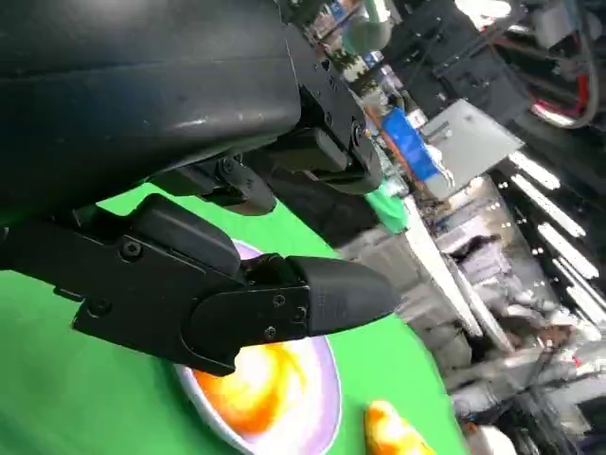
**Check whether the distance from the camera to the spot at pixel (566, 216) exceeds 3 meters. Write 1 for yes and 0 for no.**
1

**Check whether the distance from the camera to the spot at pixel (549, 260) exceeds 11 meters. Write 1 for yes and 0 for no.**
0

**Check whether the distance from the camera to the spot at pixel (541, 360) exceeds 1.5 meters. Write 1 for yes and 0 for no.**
1

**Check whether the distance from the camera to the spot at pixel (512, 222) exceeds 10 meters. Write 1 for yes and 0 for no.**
0

